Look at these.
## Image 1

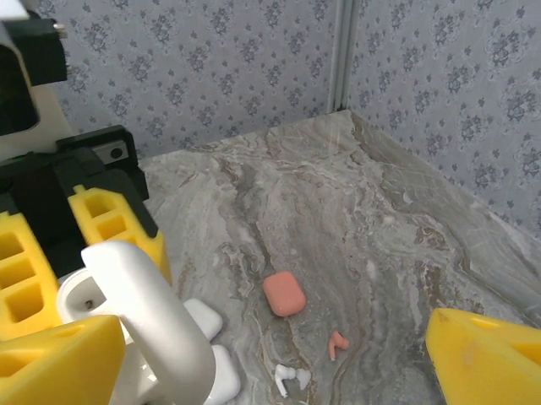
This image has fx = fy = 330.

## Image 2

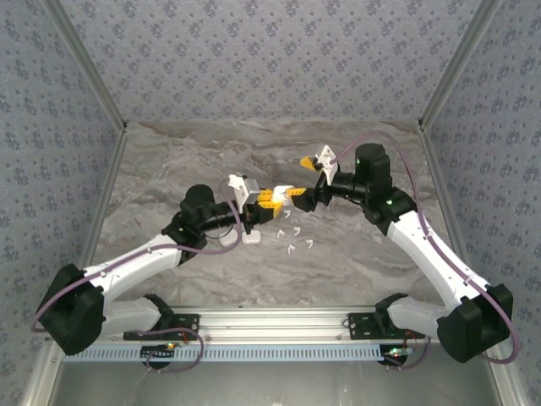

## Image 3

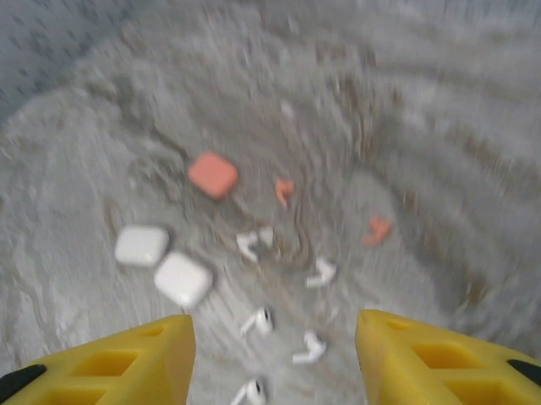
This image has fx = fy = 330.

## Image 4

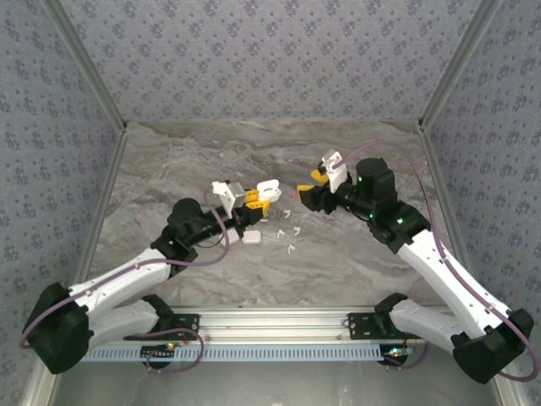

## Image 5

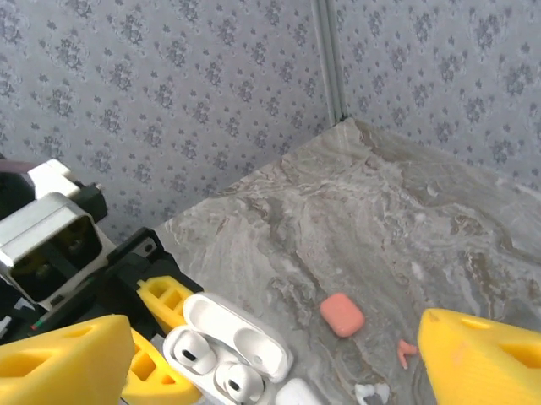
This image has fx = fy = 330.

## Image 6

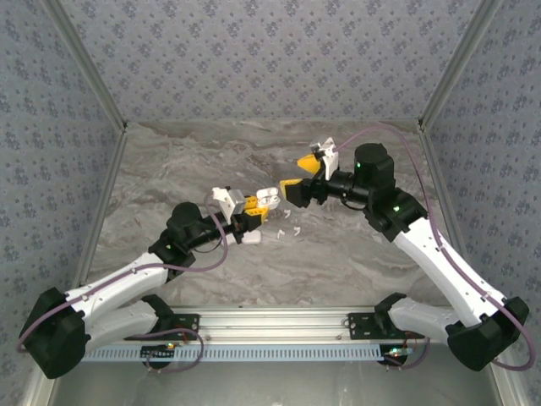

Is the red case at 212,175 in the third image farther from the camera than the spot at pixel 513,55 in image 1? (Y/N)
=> N
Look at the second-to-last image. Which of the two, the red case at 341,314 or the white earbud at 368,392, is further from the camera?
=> the red case
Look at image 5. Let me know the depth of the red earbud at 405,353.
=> 396 millimetres
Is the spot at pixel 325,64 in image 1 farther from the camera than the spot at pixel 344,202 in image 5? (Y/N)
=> Y
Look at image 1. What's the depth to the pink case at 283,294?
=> 418 millimetres
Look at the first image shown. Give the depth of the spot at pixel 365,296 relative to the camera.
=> 435 millimetres
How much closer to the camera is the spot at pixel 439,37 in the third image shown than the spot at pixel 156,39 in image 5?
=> 183 millimetres
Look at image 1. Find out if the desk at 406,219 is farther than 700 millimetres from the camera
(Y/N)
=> N
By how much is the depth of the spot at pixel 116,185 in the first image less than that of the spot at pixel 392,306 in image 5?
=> 306 millimetres
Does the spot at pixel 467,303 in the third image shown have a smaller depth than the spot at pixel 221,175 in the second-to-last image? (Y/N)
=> Y
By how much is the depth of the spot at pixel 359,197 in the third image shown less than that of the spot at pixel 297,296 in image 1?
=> 66 millimetres
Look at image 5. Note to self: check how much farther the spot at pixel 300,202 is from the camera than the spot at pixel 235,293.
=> 128 millimetres
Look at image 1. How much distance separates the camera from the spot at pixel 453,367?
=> 83 millimetres
